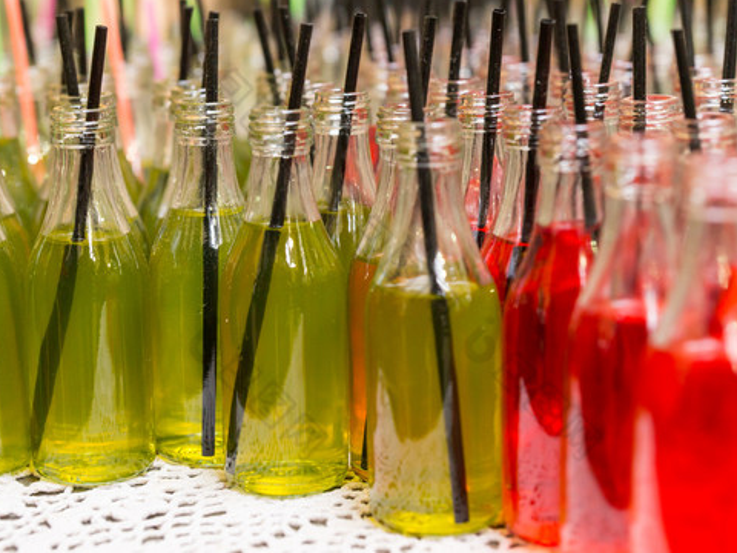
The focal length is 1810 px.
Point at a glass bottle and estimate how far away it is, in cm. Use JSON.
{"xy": [545, 327], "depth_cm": 71.7}
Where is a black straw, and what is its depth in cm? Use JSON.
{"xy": [439, 300], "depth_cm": 71.5}
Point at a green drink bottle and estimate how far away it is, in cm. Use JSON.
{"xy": [433, 352], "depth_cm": 71.7}
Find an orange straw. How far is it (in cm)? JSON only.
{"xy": [120, 82], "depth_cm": 93.9}
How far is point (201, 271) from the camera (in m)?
0.802
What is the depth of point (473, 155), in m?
0.802
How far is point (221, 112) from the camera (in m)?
0.785
